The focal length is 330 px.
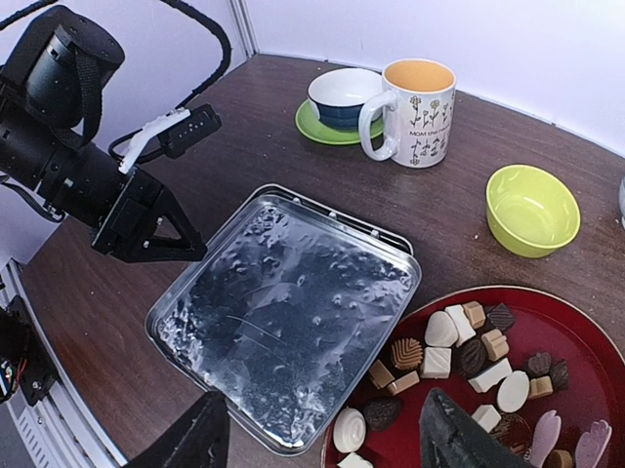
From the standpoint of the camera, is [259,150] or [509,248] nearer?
[509,248]

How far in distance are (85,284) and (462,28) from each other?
0.706 meters

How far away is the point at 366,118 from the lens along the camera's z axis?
34.4 centimetres

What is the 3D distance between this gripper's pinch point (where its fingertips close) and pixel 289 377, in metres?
0.151

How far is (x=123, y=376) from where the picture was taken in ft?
0.994

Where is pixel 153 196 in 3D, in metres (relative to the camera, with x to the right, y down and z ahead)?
(-0.122, -0.026, 0.226)

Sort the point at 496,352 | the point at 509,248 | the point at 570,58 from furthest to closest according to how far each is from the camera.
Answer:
the point at 570,58 → the point at 509,248 → the point at 496,352

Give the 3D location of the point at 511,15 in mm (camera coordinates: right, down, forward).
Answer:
(300, -336, 375)

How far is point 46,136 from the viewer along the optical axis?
16.8 centimetres

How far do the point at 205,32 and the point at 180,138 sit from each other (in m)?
0.561

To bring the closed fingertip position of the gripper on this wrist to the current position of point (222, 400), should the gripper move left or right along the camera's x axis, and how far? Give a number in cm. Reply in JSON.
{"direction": "left", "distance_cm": 3.2}

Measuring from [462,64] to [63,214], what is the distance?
608 mm

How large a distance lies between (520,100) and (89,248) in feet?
2.471

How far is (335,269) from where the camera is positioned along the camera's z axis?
28.2cm

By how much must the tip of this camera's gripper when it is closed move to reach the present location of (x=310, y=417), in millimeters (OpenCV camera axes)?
(-7, 77, 117)

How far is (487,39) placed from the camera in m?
0.431

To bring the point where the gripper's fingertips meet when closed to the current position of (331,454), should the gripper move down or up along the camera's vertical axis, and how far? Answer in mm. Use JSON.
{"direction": "down", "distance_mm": 125}

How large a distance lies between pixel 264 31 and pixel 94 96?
0.660 meters

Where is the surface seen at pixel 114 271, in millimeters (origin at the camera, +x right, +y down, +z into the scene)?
(-276, 54, 391)

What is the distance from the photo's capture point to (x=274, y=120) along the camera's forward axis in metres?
0.524

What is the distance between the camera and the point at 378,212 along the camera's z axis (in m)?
0.384

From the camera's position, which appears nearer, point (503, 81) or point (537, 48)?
point (537, 48)

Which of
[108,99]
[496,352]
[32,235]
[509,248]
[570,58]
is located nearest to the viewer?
[496,352]

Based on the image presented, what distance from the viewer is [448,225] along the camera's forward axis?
0.359m

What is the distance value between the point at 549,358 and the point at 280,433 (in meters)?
0.242

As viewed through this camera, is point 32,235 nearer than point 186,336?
No

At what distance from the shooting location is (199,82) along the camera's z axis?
26.87 inches
